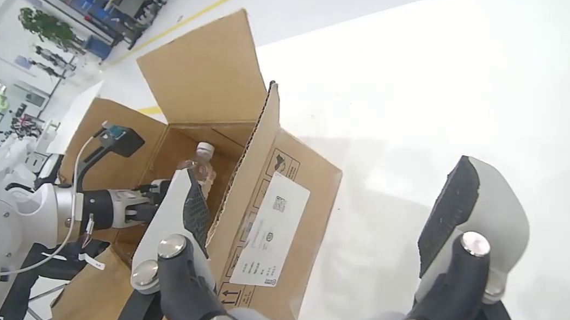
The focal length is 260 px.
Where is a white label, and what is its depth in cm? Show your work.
Position in the image: (264, 254)
Edges: (251, 285), (293, 181)
Apparent span = sqrt((293 - 251)^2 + (285 - 181)^2) = 112 px
True span: about 12.3 cm
Distance = focal length * true span / apparent span = 260 * 12.3 / 112 = 28.6 cm
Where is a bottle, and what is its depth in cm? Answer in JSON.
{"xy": [203, 163], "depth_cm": 46.7}
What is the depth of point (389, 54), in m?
0.452
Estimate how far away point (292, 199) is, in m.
0.318
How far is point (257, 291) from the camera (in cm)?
29.1
